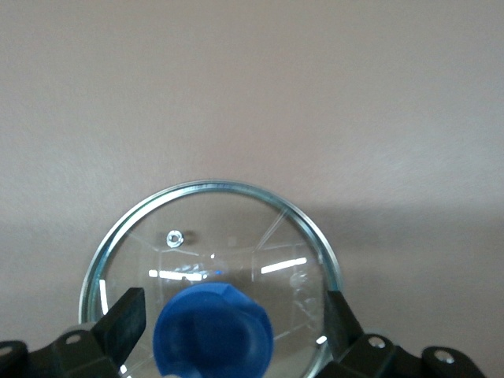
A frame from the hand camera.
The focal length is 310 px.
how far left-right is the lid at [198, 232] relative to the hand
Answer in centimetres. From here, 3cm to the left.
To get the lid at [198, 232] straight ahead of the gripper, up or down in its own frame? Go up.
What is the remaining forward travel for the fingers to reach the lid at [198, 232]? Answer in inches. 2in.
